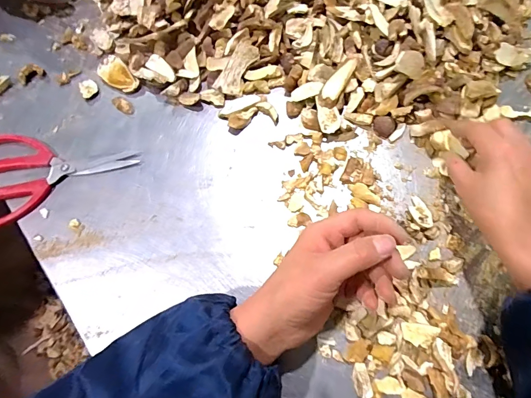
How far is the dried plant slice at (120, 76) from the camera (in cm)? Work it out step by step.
Edges: (103, 60), (133, 92)
True span ~ 5.5 cm
Span in pixels = sqrt((133 - 103)**2 + (92 - 60)**2) = 44 px
Focal length ~ 350 px
Distance = focal length * true span / span in pixels = 350 * 5.5 / 44 = 43.8 cm
